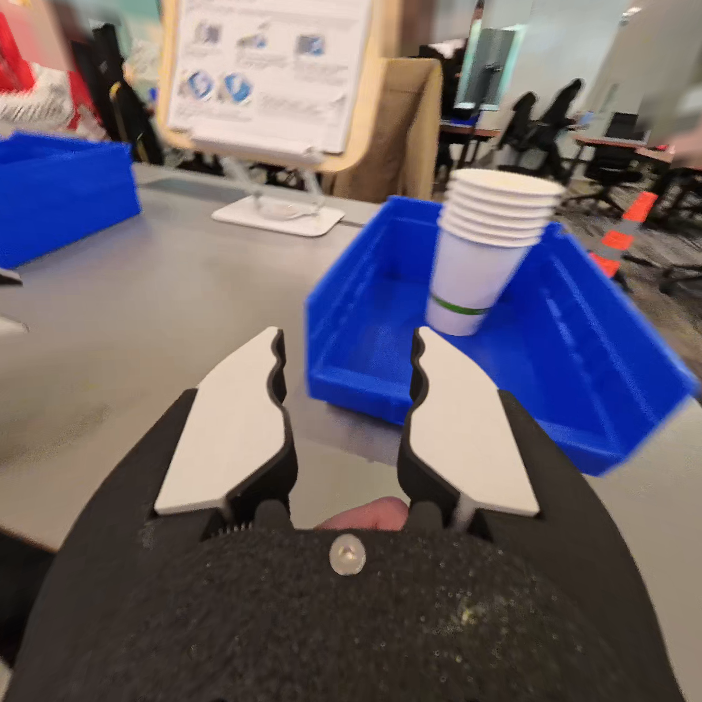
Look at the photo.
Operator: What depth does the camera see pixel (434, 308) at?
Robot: approx. 0.33 m
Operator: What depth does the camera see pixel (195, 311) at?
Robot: approx. 0.33 m
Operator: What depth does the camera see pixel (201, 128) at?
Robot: approx. 0.45 m
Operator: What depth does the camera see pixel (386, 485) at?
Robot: approx. 0.20 m
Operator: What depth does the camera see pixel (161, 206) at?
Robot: approx. 0.58 m
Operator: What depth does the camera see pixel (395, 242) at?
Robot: approx. 0.41 m
